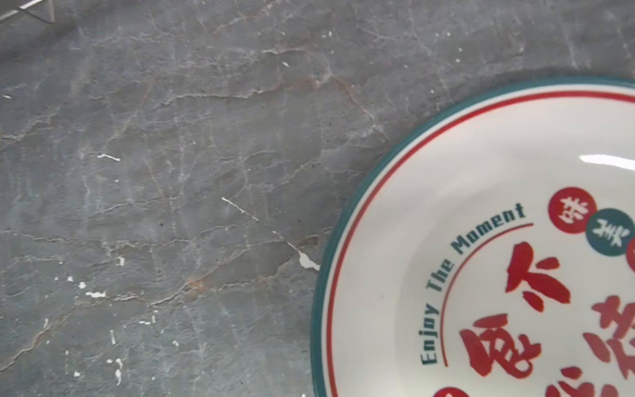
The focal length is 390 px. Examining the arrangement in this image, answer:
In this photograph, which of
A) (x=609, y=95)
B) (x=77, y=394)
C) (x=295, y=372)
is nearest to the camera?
(x=609, y=95)

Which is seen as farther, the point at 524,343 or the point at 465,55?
the point at 465,55

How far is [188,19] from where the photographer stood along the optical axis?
229mm

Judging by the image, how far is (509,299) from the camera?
16.7 centimetres

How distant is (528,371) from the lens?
16.1cm

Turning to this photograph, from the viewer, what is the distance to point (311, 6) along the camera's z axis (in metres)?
0.213

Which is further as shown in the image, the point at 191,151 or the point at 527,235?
the point at 191,151

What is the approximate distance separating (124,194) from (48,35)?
0.395 feet

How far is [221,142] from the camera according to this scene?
0.212 meters

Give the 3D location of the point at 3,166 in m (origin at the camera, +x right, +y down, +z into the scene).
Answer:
(-0.199, -0.019, 0.242)

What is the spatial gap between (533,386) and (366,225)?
0.306 ft

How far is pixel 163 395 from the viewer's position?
0.645ft

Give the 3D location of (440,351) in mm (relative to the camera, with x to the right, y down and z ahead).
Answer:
(55, 64, 170)

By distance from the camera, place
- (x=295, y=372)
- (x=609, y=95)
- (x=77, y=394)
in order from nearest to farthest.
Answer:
(x=609, y=95) → (x=295, y=372) → (x=77, y=394)

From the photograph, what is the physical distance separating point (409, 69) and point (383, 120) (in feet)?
0.090

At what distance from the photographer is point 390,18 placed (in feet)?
0.664

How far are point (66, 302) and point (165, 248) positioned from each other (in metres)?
0.068

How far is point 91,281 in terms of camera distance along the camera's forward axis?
21.6cm

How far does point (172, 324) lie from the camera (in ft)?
0.662

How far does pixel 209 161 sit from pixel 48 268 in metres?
0.114

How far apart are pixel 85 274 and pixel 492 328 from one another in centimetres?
21.5

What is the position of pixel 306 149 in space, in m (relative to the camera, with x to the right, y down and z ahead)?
(-0.006, -0.023, 0.201)
